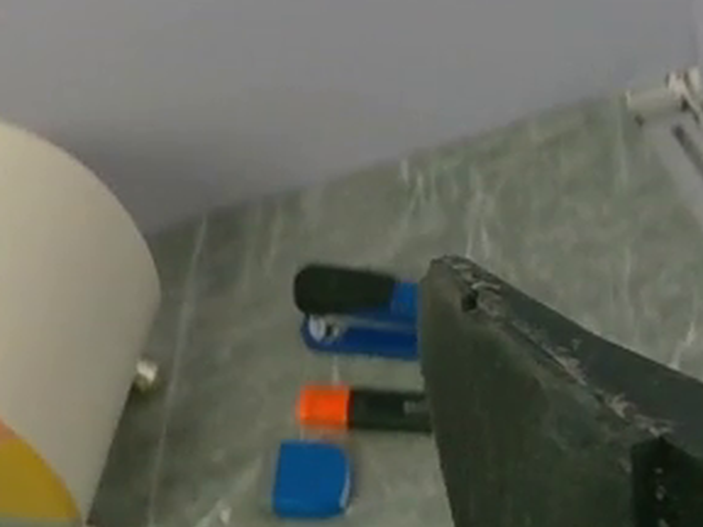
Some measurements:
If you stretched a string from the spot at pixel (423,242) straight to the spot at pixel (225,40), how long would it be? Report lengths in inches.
around 7.9 inches

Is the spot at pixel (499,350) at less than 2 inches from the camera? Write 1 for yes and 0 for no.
0

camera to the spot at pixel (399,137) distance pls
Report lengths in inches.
around 32.3 inches

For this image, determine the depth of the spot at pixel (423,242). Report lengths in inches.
around 30.5 inches

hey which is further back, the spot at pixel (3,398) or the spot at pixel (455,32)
the spot at pixel (455,32)

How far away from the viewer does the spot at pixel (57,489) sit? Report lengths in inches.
around 22.0 inches

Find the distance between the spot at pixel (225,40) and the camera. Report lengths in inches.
around 28.5 inches

